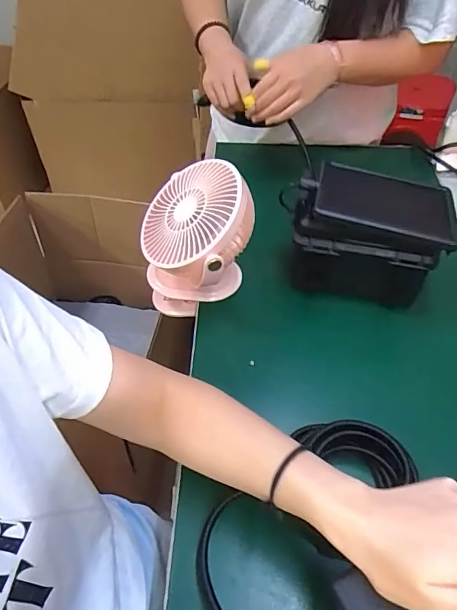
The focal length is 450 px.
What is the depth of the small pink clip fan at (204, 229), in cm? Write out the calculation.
Edge pixels: (195, 162), (195, 316)
Actual size ≈ 20.2 cm
Size in pixels = 316 - 162 = 154 px
Distance from the camera = focal length * actual size / size in pixels = 450 * 20.2 / 154 = 59.0 cm
